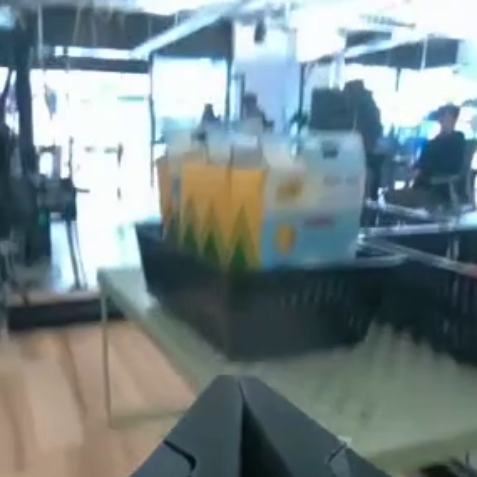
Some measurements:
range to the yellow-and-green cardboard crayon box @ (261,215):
264 mm.
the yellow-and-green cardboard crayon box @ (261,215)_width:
56 mm.
